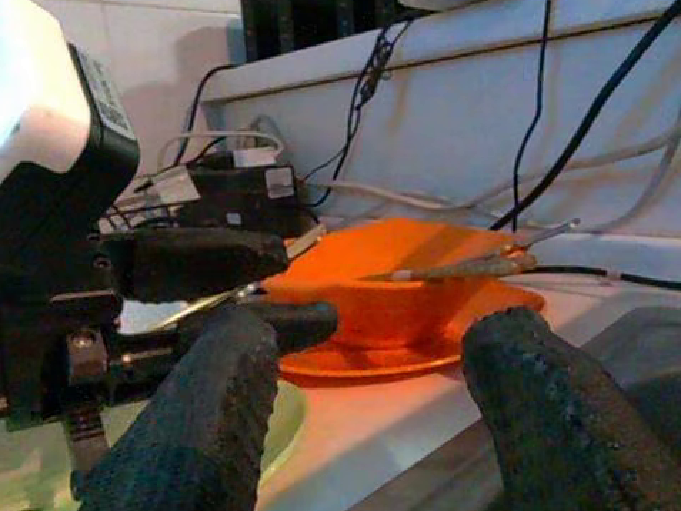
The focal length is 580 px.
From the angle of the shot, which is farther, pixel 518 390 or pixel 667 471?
pixel 518 390

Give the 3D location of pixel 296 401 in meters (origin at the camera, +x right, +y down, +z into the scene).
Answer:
(-0.022, 0.072, 0.281)

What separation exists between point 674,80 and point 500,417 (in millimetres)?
382

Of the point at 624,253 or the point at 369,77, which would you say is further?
the point at 369,77

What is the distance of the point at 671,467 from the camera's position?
0.202 ft

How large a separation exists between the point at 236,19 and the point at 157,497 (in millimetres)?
873

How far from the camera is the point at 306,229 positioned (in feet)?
2.25

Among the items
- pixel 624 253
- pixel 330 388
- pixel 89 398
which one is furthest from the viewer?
pixel 624 253

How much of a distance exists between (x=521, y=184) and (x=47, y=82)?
0.43m

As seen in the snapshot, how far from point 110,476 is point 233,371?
0.02 meters

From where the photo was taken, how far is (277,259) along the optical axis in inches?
9.11

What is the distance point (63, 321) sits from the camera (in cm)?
15.9

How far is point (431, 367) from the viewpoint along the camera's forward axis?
1.108 feet

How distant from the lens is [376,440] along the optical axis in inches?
10.56

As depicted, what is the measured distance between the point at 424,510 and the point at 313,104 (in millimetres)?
544

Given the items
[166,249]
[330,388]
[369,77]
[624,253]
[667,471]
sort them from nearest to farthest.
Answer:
1. [667,471]
2. [166,249]
3. [330,388]
4. [624,253]
5. [369,77]

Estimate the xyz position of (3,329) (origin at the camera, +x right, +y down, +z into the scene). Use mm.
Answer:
(-85, 19, 144)

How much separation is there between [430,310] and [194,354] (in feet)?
0.85

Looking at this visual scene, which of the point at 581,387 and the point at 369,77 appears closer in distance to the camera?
the point at 581,387

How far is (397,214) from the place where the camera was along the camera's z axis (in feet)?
1.97

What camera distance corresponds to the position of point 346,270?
17.66 inches

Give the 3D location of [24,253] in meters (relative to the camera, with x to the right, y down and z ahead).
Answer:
(-0.071, 0.000, 0.129)

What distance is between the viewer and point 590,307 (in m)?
0.41
